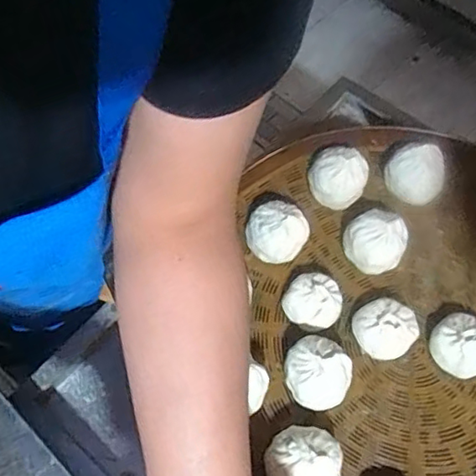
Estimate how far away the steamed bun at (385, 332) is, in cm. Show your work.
Endpoints: (351, 328), (419, 328)
True size ≈ 6.9 cm
Size in pixels = 419 − 351 = 68 px
Focal length ≈ 580 px
Distance from the camera = focal length × true size / size in pixels = 580 × 6.9 / 68 = 58.9 cm
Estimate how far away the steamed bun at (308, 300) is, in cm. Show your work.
Endpoints: (281, 300), (343, 300)
True size ≈ 6.4 cm
Size in pixels = 343 − 281 = 62 px
Distance from the camera = focal length × true size / size in pixels = 580 × 6.4 / 62 = 59.9 cm
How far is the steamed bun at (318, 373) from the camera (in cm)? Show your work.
Endpoints: (318, 335), (318, 411)
True size ≈ 7.2 cm
Size in pixels = 411 − 335 = 76 px
Distance from the camera = focal length × true size / size in pixels = 580 × 7.2 / 76 = 54.9 cm
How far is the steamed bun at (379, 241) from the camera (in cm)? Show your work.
Endpoints: (375, 208), (375, 275)
True size ≈ 7.1 cm
Size in pixels = 275 − 208 = 67 px
Distance from the camera = focal length × true size / size in pixels = 580 × 7.1 / 67 = 61.5 cm
